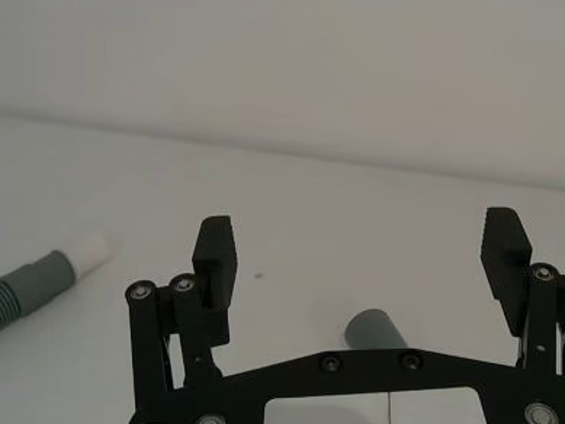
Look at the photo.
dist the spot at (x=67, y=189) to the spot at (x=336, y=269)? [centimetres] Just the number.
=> 22.3
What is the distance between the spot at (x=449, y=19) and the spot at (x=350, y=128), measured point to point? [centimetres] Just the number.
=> 12.4
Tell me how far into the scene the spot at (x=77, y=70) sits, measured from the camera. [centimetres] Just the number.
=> 51.6
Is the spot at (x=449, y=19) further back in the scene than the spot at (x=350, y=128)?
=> No
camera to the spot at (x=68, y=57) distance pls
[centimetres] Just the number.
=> 50.9
